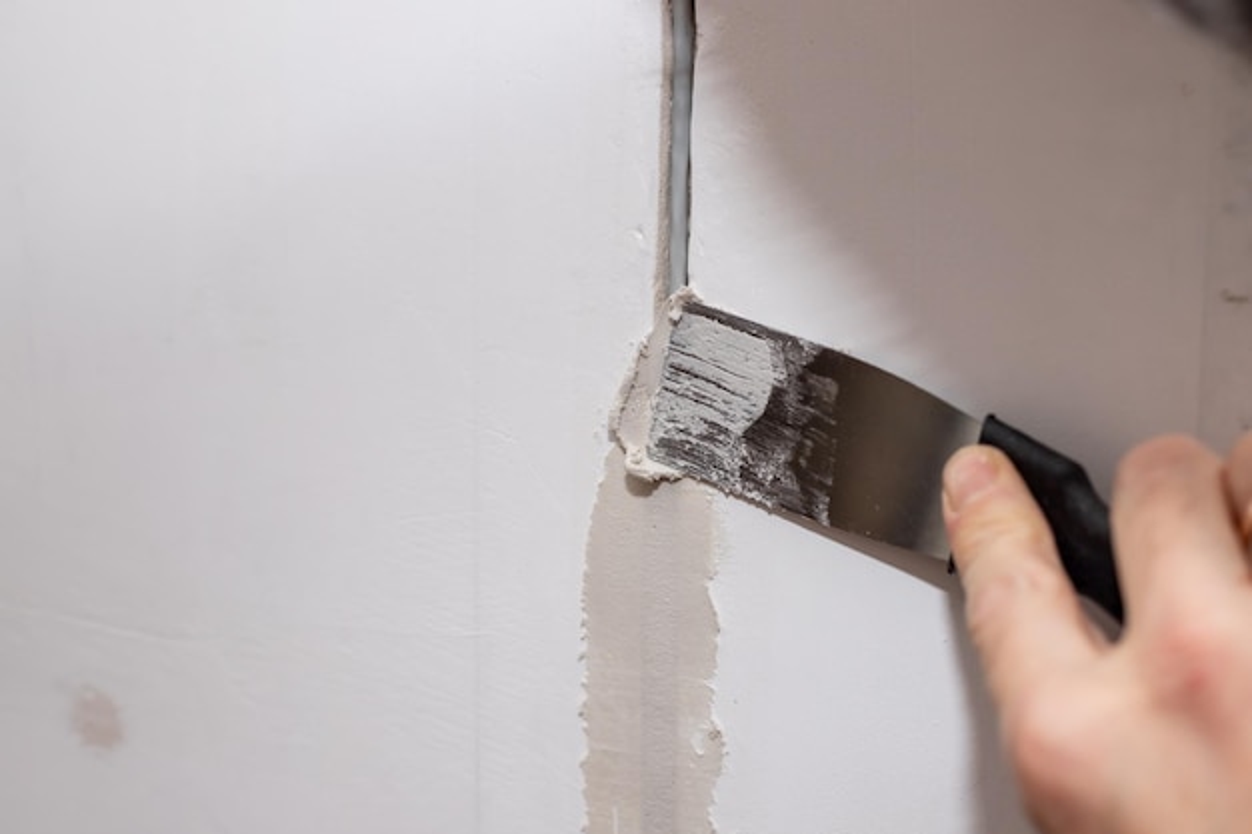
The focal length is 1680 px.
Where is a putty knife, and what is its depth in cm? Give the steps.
Position in the image: (843, 443)
Edge pixels: (655, 375), (1111, 547)
Span in pixels = √((1111 − 655)² + (547 − 375)²) = 487 px
Actual span ≈ 13.5 cm
Depth = focal length × actual span / span in pixels = 1680 × 13.5 / 487 = 46.6 cm
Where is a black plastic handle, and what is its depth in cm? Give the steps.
Position in the image: (1065, 513)
Edge pixels: (993, 415), (1123, 617)
Span in pixels = √((1123 − 993)² + (617 − 415)²) = 240 px
Actual span ≈ 6.1 cm
Depth = focal length × actual span / span in pixels = 1680 × 6.1 / 240 = 42.7 cm
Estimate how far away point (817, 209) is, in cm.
45.7
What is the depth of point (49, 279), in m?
0.611
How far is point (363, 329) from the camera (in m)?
0.535
